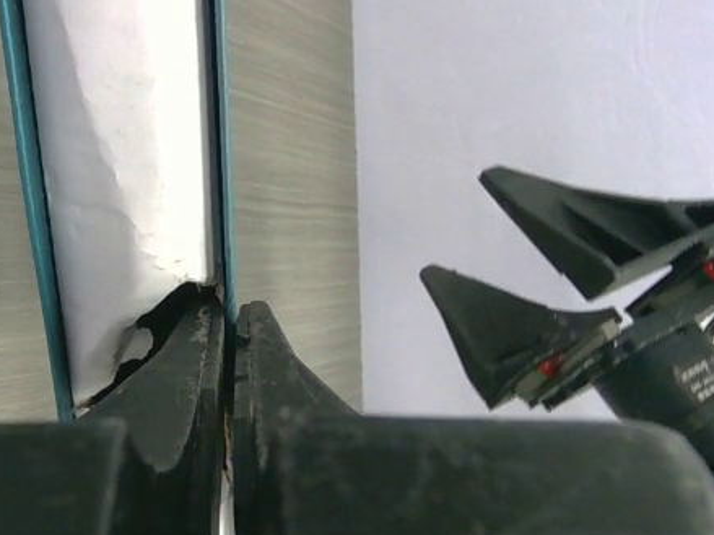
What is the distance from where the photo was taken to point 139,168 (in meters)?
0.11

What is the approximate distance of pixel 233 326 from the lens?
12.8 cm

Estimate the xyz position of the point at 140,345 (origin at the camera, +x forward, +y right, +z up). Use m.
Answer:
(0.122, -0.039, -0.014)

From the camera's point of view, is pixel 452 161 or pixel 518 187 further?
pixel 452 161

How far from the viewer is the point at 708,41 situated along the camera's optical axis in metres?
0.61

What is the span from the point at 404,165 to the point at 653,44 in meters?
0.24

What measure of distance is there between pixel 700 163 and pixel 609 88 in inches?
3.76

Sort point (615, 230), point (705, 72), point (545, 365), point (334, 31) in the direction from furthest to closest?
point (334, 31) > point (705, 72) > point (545, 365) > point (615, 230)

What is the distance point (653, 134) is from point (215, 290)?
58.3 cm

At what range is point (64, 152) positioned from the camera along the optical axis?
105mm

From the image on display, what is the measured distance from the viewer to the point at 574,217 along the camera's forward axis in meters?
0.34

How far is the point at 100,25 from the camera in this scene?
0.320ft

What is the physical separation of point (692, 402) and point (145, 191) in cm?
29.9

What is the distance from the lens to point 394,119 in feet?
2.38

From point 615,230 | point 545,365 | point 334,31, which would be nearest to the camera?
point 615,230

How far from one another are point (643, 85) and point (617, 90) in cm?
2.0

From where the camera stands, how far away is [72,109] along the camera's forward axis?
0.10m

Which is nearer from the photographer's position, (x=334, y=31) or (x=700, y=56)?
(x=700, y=56)

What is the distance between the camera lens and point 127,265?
0.11 m

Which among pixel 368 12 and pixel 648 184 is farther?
pixel 368 12

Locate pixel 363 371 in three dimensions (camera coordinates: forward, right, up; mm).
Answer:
(732, 4, -105)

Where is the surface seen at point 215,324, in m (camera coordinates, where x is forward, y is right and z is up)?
(0.124, -0.025, -0.010)

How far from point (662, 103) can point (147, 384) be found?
62.0cm
